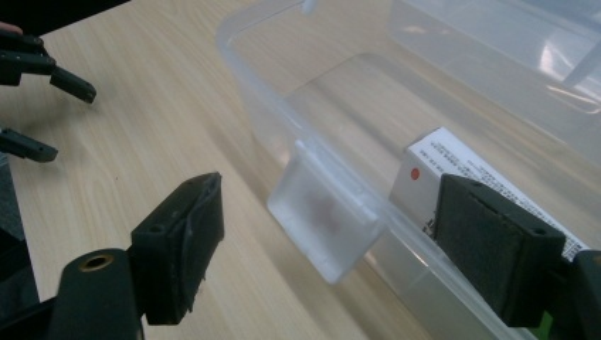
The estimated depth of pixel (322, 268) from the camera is 7 in.
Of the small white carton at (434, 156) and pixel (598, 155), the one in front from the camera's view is the small white carton at (434, 156).
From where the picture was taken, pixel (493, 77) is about 12 in away.
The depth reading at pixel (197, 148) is 12 in.
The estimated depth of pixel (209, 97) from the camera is 13 in.
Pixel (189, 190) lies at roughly 3 in from the camera.
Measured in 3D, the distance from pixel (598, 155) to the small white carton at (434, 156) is 8 in.
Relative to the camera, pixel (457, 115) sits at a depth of 12 in.
